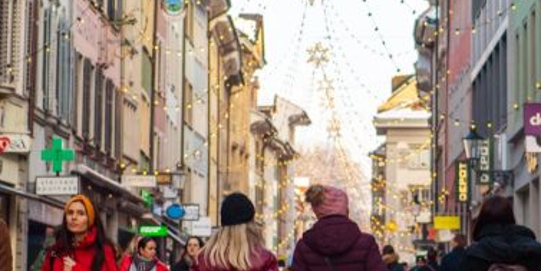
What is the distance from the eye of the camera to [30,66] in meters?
35.3

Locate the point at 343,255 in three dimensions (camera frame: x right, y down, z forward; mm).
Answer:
(427, 703, 10162)

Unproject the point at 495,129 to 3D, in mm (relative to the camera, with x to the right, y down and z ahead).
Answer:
(6358, -163, 49183)

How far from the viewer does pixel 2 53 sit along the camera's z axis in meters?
32.7

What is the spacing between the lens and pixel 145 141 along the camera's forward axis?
55.3 meters

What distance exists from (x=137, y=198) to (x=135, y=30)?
519 cm

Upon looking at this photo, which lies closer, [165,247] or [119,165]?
[119,165]

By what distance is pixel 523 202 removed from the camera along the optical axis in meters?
44.4

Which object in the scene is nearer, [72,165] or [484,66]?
[72,165]

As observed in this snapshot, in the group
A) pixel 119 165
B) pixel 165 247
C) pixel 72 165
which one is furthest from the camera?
pixel 165 247

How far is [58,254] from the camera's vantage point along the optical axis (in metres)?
10.6

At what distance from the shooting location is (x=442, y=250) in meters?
54.7

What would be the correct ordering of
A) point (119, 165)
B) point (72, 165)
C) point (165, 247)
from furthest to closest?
point (165, 247) > point (119, 165) > point (72, 165)

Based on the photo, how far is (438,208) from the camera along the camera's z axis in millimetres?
74689

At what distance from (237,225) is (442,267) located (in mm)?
15203

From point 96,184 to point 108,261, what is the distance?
106 ft

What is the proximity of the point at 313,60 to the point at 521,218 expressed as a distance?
9254mm

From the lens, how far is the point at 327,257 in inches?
400

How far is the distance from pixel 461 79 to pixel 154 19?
12057 mm

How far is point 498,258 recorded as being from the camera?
33.5 feet

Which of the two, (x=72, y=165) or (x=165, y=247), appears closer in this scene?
(x=72, y=165)

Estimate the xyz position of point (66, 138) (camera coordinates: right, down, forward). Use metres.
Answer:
(-4.62, 0.07, 39.74)

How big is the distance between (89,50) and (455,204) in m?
25.6
